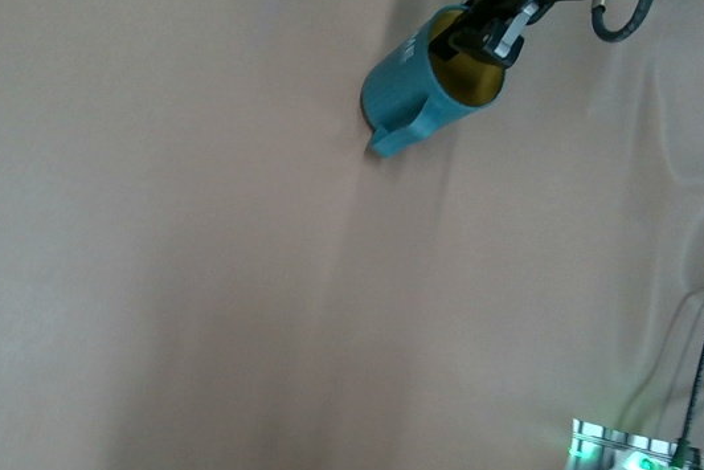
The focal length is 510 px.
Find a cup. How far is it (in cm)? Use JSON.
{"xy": [416, 93], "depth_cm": 39.6}
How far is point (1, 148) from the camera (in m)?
0.35
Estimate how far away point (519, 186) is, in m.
0.54
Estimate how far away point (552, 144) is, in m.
0.56
